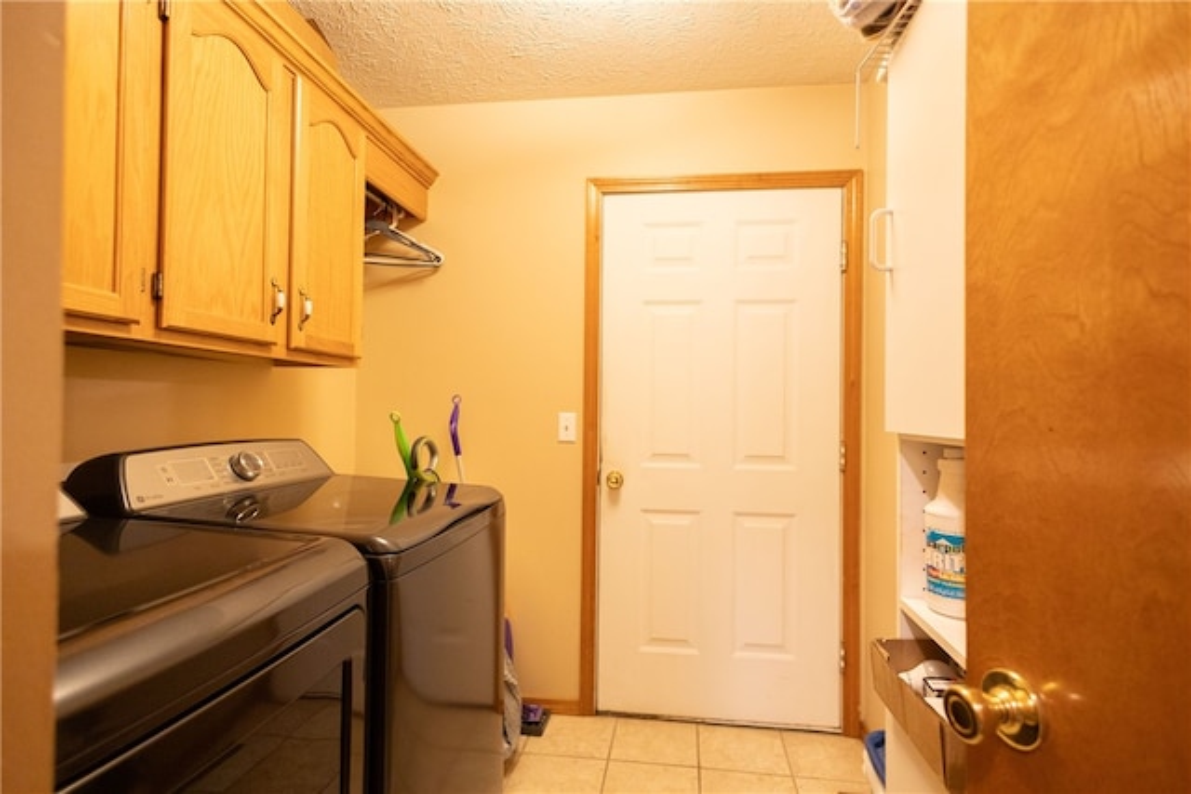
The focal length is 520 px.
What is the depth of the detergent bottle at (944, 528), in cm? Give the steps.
Edge pixels: (945, 456), (945, 616)
Physical size ≈ 30.7 cm
Size in the image = 616 - 456 = 160 px
Depth = focal length · physical size / size in the image = 520 · 30.7 / 160 = 99.8 cm
